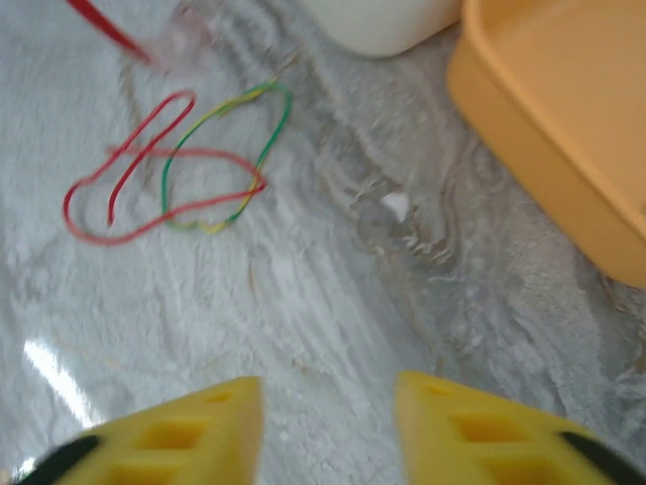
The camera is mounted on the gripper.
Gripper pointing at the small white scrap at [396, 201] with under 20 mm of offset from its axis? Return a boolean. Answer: False
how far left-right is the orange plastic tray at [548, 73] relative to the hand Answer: Right: 182 mm
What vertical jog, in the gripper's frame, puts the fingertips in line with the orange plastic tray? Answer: Up: 61 mm
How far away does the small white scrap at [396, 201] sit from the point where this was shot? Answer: About 276 mm
